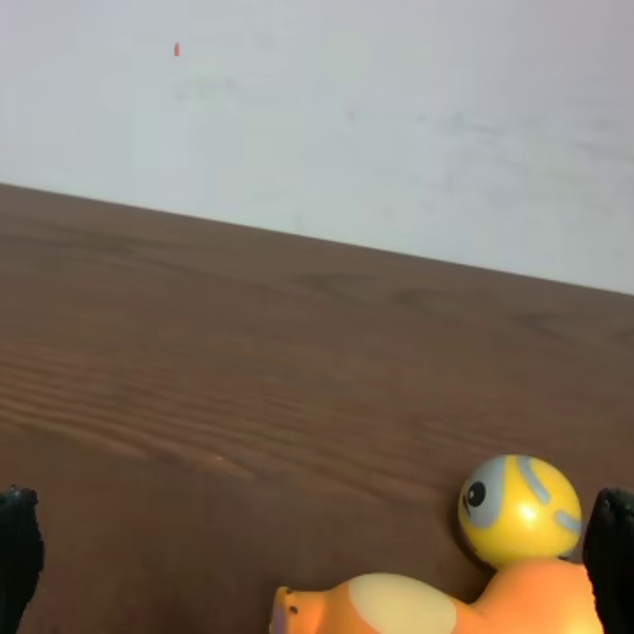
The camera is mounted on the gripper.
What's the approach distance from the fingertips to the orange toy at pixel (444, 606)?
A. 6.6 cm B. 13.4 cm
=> A
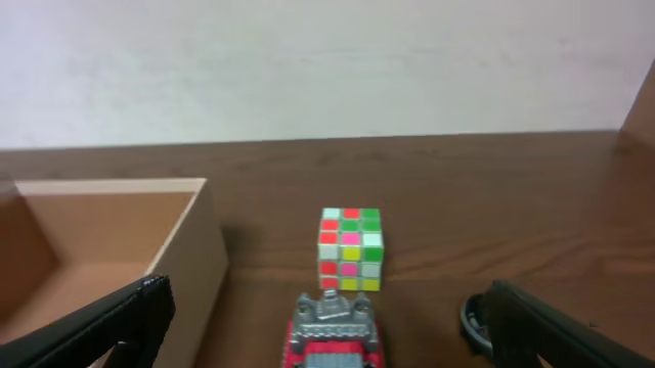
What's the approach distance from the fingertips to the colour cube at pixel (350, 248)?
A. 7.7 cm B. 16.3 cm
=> B
